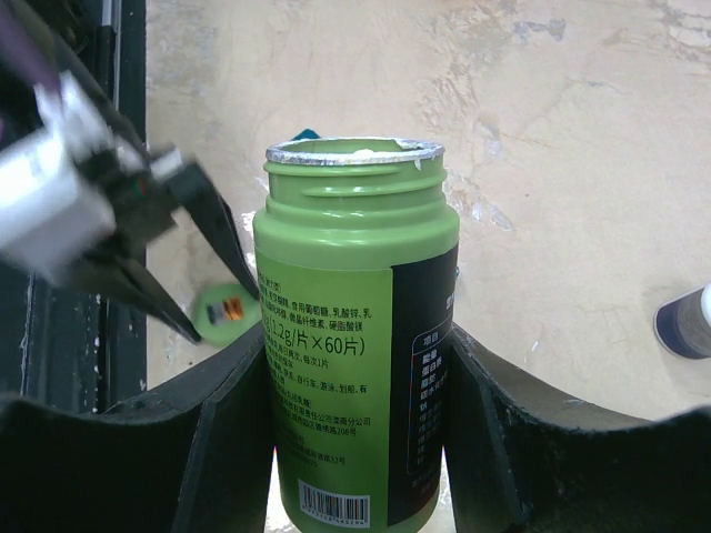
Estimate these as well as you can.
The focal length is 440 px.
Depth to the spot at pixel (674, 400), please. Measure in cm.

Depth: 33.6cm.

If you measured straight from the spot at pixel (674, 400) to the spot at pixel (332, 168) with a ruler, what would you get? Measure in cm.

Roughly 37.6cm in a straight line.

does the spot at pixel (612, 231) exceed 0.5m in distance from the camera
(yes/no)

No.

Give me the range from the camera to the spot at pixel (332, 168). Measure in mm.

Around 79mm.

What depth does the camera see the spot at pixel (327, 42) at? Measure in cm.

Close to 48.3cm.

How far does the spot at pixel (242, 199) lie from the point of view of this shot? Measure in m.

Somewhere near 0.420m.

